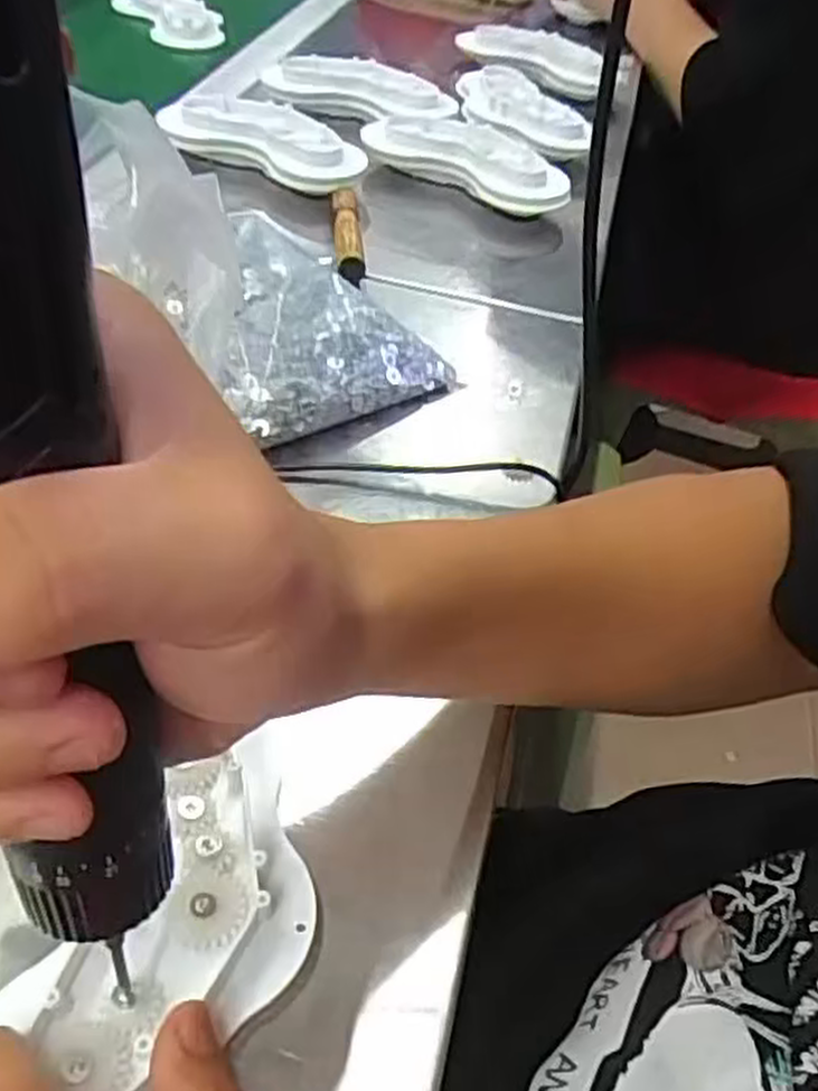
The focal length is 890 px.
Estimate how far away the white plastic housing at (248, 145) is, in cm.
60.1
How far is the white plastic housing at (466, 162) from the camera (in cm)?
61.2
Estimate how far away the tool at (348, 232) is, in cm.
53.8
